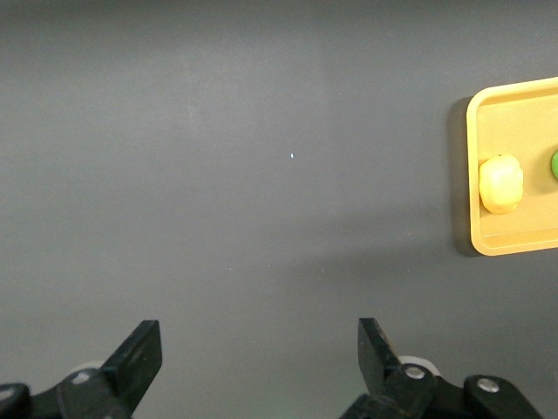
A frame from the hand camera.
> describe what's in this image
Two black gripper fingers sit at the bottom edge over a plain grey surface, with a yellow tray on the right holding a rounded yellow object and part of a green one.
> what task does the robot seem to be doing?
Probably picking or placing items at a tray
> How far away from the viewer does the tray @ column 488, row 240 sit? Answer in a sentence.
The camera's distance to the tray @ column 488, row 240 comes out to 55.3 cm.
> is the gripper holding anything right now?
No, it's empty
